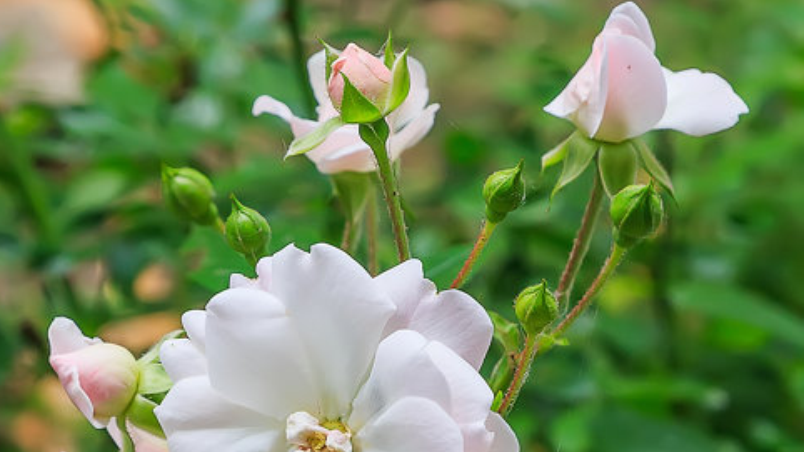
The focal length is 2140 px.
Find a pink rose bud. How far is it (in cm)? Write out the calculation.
Pixel: (641, 87)
Endpoints: (576, 74), (746, 110)
Size in pixels = sqrt((746 - 576)^2 + (110 - 74)^2) = 174 px
Real size: about 2.8 cm
Depth = focal length * real size / size in pixels = 2140 * 2.8 / 174 = 34.4 cm
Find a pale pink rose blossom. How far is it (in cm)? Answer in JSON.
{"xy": [331, 422], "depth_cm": 33.5}
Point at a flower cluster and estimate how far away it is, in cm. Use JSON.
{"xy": [359, 364], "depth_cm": 32.7}
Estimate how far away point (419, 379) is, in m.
0.315
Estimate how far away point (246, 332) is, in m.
0.321
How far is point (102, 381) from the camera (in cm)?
33.0
